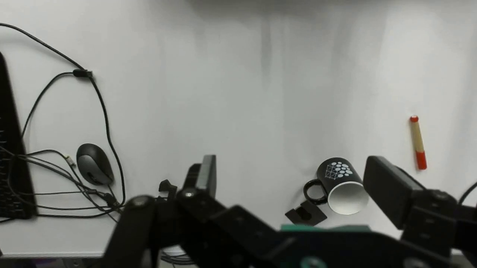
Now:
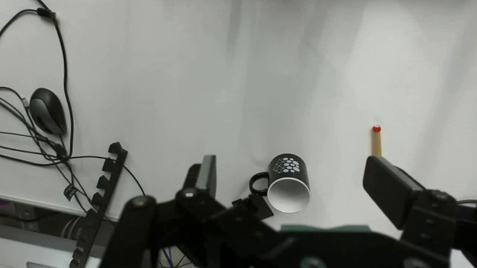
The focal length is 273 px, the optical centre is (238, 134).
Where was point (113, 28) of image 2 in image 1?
[149, 75]
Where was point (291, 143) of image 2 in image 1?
[335, 147]
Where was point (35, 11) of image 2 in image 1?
[71, 73]
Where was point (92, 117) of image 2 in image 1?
[139, 161]
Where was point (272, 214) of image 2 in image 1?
[325, 218]
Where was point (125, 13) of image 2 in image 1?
[160, 59]
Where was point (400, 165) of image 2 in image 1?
[441, 147]
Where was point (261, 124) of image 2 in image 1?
[303, 136]
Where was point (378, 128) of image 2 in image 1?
[416, 118]
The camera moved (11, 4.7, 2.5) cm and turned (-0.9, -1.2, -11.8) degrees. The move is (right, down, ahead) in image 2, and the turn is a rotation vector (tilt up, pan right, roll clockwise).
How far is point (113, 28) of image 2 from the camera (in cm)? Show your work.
In image 1: (149, 75)
Lens distortion: small
Corrected for the turn = (149, 75) rotated by (0.9, 1.2, 11.8) degrees = (169, 55)
Shift in x = 169 − 113 = 56 px
Pixels from centre = 169 − 238 = -69 px
Depth = (focal length × move right − pixels from centre × move ahead) ÷ shift = (273 × 11 − (-69) × 2.5) ÷ 56 = (3003 − (-172.5)) ÷ 56 = 3175.5 ÷ 56 = 56.7 cm
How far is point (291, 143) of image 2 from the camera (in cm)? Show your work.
In image 1: (335, 147)
Lens distortion: small
Corrected for the turn = (335, 147) rotated by (0.9, 1.2, 11.8) degrees = (337, 163)
Shift in x = 337 − 291 = 46 px
Pixels from centre = 337 − 238 = 99 px
Depth = (focal length × move right − pixels from centre × move ahead) ÷ shift = (273 × 11 − 99 × 2.5) ÷ 46 = (3003 − 247.5) ÷ 46 = 2755.5 ÷ 46 = 59.9 cm
